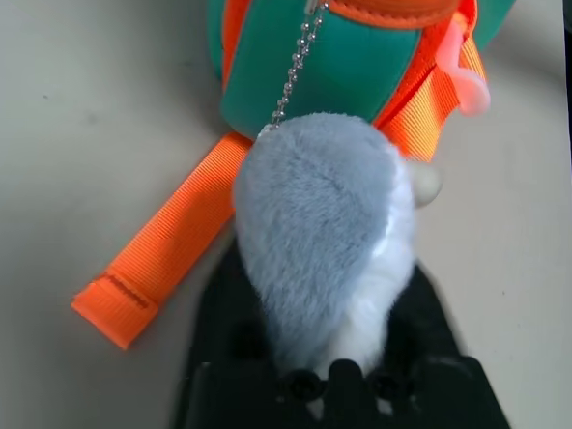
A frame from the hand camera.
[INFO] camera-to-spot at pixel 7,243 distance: 124 millimetres
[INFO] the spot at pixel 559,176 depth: 267 millimetres
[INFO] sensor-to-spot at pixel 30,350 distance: 117 millimetres
